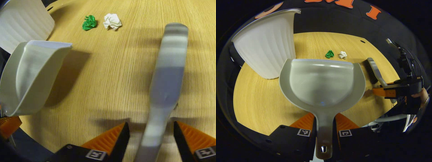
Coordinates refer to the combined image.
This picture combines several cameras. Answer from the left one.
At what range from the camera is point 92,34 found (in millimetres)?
231

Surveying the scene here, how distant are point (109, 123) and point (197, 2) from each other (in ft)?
1.266

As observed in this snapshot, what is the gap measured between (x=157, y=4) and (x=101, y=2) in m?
0.167

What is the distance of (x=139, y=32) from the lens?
0.190 m

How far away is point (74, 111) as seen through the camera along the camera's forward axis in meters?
0.196

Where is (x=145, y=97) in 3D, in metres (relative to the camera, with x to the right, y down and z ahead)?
(0.054, 0.029, 0.162)

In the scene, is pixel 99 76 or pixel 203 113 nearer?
pixel 203 113

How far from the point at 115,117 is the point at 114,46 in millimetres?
138

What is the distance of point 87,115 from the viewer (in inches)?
7.31

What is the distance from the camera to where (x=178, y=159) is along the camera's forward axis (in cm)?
11.7

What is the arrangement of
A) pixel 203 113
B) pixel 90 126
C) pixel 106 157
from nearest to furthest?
pixel 106 157 < pixel 203 113 < pixel 90 126

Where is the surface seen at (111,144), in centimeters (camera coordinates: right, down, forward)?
(-0.2, 7.4, 10.2)

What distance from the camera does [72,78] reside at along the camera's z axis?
0.709 ft

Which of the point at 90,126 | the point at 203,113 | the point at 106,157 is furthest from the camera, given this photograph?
the point at 90,126

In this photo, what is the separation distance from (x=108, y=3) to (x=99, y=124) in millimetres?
329

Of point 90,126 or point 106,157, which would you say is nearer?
point 106,157

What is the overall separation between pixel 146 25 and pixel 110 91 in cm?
15.5

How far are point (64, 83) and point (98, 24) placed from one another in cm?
16.3

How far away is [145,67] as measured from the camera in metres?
0.171

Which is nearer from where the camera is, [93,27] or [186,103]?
[186,103]

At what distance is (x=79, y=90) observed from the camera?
0.202 metres

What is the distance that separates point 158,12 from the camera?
190 millimetres

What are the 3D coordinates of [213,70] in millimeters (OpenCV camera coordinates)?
(168, -17, 125)
